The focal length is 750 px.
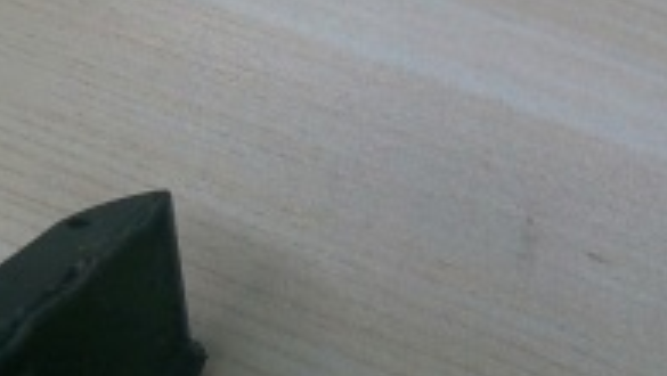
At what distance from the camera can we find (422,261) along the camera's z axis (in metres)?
0.105

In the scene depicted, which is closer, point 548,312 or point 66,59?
point 548,312

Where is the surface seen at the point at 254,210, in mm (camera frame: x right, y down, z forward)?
(-11, 3, 112)

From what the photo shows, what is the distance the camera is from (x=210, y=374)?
10.3 centimetres

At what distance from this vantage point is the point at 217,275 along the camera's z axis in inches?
4.30

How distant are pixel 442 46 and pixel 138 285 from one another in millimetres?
64

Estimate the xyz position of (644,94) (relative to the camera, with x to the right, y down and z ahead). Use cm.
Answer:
(4.9, -1.5, 11.0)

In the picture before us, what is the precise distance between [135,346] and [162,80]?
2.29 inches

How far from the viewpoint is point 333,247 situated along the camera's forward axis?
0.354ft

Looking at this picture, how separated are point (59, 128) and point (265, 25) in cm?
3.5

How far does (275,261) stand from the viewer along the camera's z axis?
10.8cm

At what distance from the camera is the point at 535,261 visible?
0.333 ft

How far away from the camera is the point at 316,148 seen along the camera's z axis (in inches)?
4.53

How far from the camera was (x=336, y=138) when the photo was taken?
115 millimetres

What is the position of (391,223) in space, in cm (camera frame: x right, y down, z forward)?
(0.9, 0.5, 10.8)

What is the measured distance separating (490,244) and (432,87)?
0.091 feet

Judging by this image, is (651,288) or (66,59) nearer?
(651,288)

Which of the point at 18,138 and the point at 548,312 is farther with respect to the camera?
the point at 18,138

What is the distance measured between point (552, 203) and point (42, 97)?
0.082 meters

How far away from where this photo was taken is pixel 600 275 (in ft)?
0.325

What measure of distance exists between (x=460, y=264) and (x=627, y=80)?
0.041 metres
